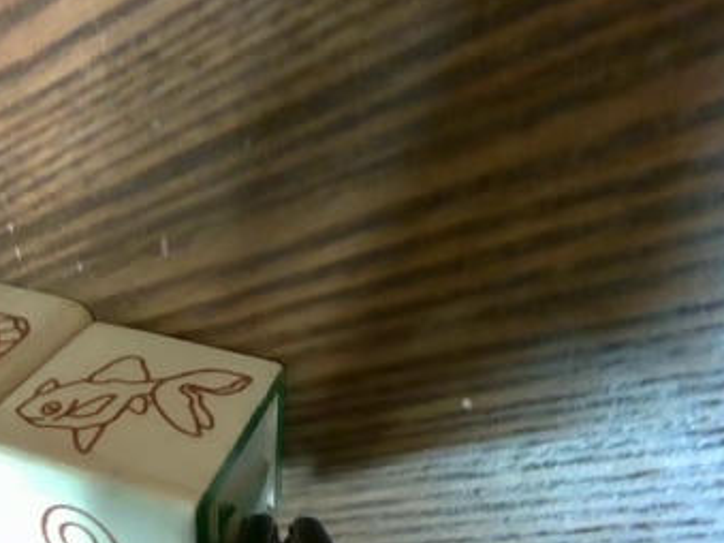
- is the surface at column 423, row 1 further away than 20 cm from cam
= No.
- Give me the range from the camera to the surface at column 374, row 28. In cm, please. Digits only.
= 7.5
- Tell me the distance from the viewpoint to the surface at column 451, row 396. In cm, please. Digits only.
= 9.3
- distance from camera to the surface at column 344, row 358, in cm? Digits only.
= 9.4
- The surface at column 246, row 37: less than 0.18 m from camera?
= Yes.
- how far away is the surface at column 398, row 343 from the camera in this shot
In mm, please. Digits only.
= 91
